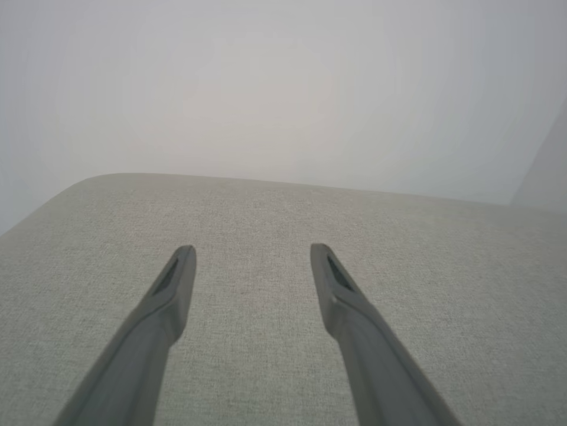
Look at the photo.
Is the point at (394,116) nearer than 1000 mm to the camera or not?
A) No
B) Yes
B

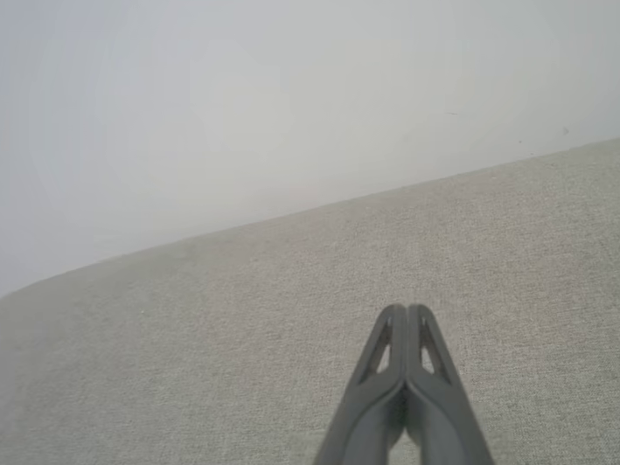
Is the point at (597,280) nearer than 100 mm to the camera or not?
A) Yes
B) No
B

